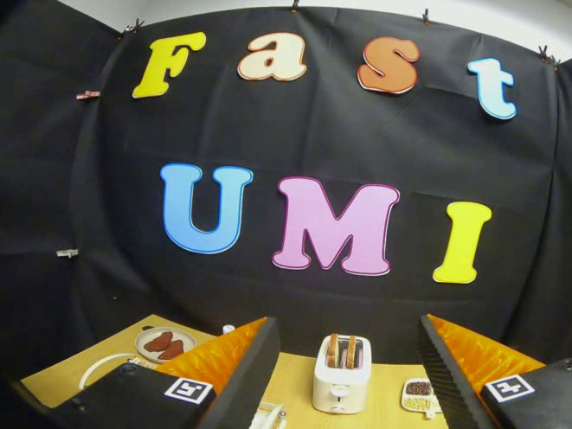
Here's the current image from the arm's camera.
Q1. For the toaster seen at (342, 374) and the spot at (114, 261), whose distance to the camera is larger?
A1. The spot at (114, 261).

Q2. For the spot at (261, 66) and the spot at (462, 127), whose distance to the camera is larger?
A2. The spot at (261, 66).

Q3. Find the distance between the spot at (324, 167) and the camera. Report lengths in millimeters.
A3. 799 millimetres.

Q4. The spot at (549, 246) — depth? Report lengths in millimeters.
A4. 645 millimetres.

